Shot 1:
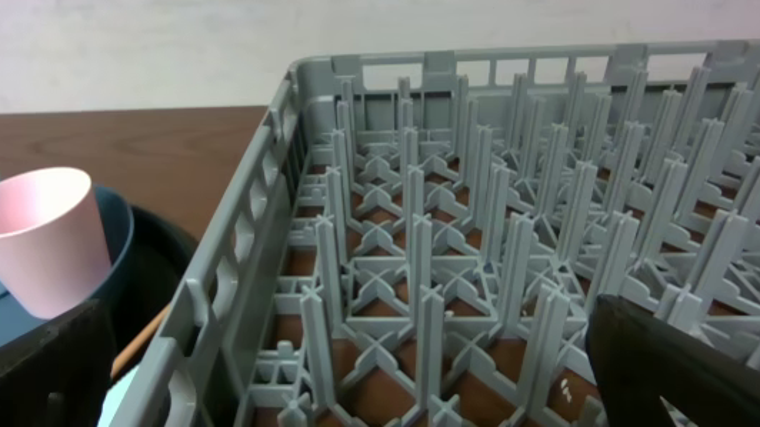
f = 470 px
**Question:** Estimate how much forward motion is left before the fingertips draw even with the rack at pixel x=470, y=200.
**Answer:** Approx. 26.7 centimeters

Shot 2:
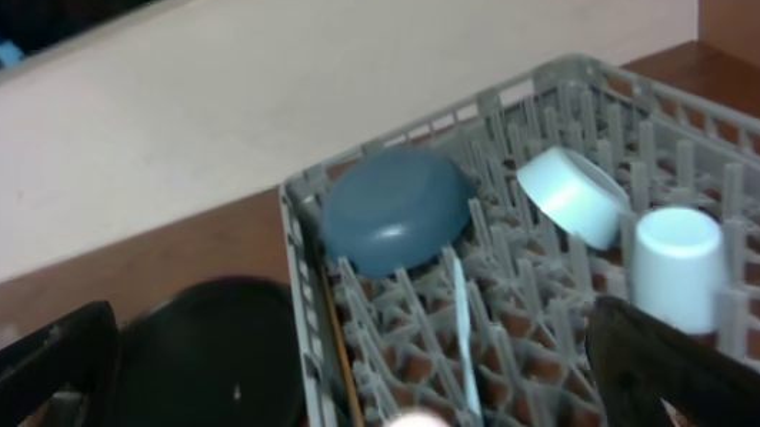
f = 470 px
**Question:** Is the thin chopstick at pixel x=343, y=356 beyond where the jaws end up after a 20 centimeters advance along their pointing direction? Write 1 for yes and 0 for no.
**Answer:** 1

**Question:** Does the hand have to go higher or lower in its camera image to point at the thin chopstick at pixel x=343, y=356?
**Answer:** Down

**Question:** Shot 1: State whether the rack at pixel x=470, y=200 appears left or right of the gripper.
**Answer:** Right

